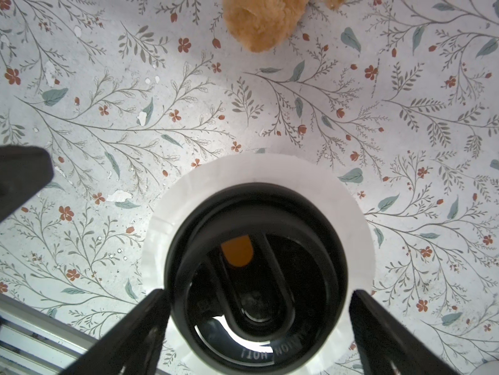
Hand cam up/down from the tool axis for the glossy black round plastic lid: down
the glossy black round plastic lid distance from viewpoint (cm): 10
